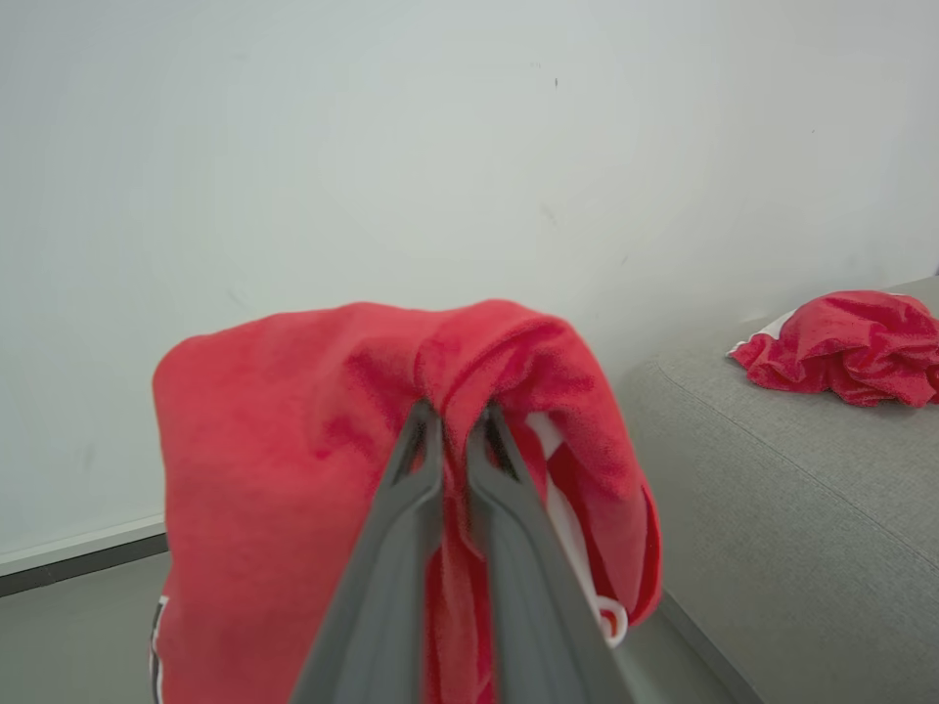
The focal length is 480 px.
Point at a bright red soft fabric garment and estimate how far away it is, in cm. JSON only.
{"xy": [861, 343], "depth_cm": 41.3}
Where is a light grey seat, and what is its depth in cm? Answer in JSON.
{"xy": [866, 521], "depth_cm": 37.8}
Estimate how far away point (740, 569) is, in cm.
45.3
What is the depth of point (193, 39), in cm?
42.0
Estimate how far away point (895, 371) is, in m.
0.424
